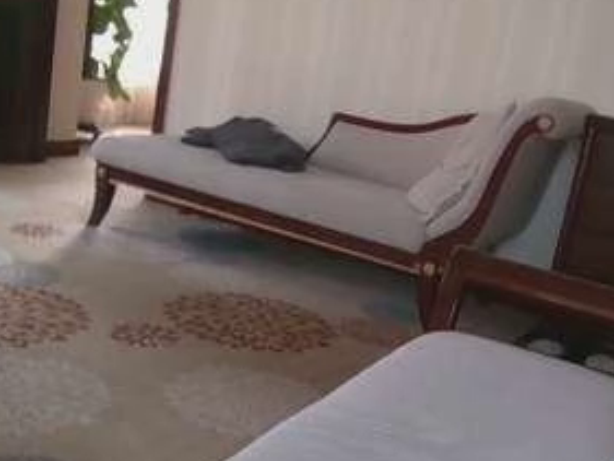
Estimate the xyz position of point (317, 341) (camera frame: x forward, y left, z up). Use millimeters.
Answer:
(2748, -38, -357)

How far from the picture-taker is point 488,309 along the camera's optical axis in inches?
132.49

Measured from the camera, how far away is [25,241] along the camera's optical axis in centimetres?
329.9

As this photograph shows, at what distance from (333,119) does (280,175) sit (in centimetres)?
61.4

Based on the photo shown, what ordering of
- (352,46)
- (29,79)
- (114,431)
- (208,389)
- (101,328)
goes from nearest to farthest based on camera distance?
(114,431)
(208,389)
(101,328)
(352,46)
(29,79)

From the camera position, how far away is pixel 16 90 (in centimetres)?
457.3

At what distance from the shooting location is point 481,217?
2.916 meters

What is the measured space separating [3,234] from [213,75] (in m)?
1.323

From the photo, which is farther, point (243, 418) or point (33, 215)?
point (33, 215)

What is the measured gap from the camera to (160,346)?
2.495m

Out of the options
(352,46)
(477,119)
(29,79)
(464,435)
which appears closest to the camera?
(464,435)

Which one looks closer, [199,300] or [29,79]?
[199,300]

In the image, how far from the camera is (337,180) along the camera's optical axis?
3.501 meters

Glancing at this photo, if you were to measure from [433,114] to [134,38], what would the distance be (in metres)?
2.550

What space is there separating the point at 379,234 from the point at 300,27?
1287mm

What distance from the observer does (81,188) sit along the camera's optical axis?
4.346 meters

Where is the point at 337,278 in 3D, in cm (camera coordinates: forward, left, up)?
(350.0, -12.8, -19.7)

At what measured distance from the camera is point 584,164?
3008 mm

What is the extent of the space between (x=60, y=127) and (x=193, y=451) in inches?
135.22

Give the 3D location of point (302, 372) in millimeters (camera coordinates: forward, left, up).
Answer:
(2478, 10, -411)

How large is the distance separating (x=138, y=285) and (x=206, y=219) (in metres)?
1.136

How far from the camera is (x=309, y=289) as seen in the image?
10.833 ft

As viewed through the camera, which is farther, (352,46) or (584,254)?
(352,46)
